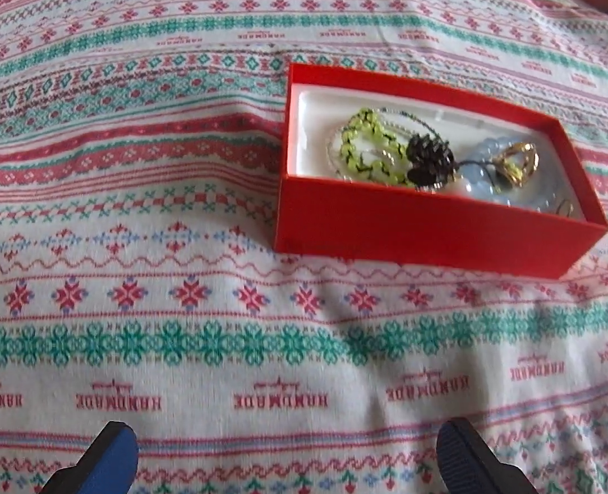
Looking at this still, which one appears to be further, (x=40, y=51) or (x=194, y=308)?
(x=40, y=51)

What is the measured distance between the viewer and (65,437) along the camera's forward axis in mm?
142

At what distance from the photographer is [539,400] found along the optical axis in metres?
0.177

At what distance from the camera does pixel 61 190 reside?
211mm

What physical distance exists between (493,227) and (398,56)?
0.198 meters

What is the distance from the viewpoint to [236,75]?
0.271 m

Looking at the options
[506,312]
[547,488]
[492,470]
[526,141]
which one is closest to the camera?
[492,470]

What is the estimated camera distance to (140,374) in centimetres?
15.7

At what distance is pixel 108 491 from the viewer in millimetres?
79

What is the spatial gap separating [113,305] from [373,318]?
121 mm

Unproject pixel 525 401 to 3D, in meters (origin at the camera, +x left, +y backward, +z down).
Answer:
(-0.114, -0.176, 0.074)

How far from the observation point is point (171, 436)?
0.490ft

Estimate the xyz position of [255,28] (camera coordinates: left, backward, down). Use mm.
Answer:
(42, -337, -201)

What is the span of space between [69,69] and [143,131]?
4.42 inches

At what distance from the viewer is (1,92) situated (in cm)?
26.5

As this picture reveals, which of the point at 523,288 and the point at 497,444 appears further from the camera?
the point at 523,288

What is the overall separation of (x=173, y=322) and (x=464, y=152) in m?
0.179
